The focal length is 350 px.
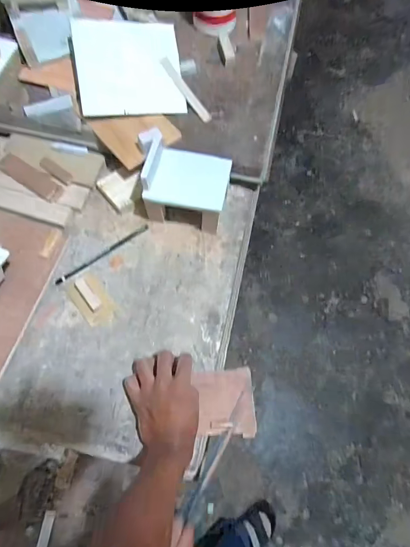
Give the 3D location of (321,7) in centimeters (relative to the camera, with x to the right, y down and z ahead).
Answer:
(64.4, -146.3, 191.0)

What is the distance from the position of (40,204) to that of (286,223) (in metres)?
1.10

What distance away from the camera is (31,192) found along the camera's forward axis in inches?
21.51

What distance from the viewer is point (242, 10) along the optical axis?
2.168 ft

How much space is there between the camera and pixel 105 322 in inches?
19.60

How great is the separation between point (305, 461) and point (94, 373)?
0.99 m

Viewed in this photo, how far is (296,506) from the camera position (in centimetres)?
112.2

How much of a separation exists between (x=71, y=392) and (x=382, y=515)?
46.36 inches

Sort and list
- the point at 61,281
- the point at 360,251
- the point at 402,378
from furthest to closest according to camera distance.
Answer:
1. the point at 360,251
2. the point at 402,378
3. the point at 61,281

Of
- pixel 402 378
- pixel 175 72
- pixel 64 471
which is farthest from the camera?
pixel 402 378

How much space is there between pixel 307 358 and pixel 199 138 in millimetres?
976

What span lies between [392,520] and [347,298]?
745 mm

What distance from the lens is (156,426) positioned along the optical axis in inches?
16.41

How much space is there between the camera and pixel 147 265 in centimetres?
53.4

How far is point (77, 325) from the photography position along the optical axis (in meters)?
0.49

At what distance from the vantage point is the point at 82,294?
1.650ft

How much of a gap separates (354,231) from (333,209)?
5.18 inches

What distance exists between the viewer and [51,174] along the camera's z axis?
0.55 meters

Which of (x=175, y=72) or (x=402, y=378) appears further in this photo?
(x=402, y=378)

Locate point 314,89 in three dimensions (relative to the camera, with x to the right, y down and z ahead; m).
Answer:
(0.549, -0.920, 1.740)

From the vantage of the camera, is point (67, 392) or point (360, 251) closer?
point (67, 392)

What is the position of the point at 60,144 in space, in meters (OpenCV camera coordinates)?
(-0.235, -0.210, 0.565)

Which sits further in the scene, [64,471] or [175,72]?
[64,471]
